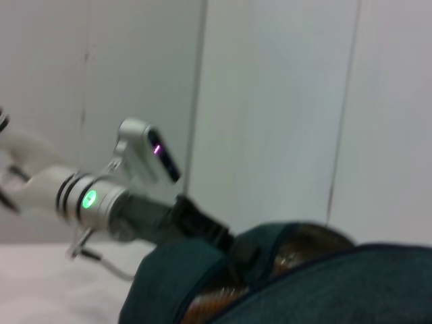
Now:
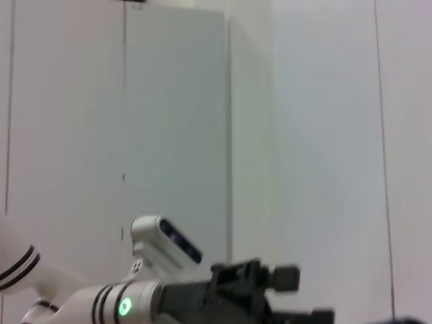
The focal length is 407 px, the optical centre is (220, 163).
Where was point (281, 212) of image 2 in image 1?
[242, 109]
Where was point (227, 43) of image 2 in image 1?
out of view
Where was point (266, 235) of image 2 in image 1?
[224, 130]
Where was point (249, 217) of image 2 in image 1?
[210, 111]
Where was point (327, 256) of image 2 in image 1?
[278, 153]
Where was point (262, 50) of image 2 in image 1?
out of view
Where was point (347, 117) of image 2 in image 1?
[319, 15]
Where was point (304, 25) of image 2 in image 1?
out of view
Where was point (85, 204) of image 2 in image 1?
[42, 81]
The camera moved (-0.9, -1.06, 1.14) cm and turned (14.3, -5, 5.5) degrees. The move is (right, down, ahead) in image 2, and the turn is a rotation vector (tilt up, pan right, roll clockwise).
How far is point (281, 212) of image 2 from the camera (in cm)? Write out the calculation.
Match in image 1: (242, 109)
Lens distortion: small
With the camera's turn undone = (242, 109) rotated by (-14.3, 5, -5.5) degrees = (277, 207)
Disparity in y = 207 − 212 = -5 px, too small to triangulate
Depth by eye ≈ 101.7 cm
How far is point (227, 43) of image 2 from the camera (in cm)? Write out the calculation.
Match in image 1: out of view, so can't triangulate
Depth by eye ≈ 155.1 cm
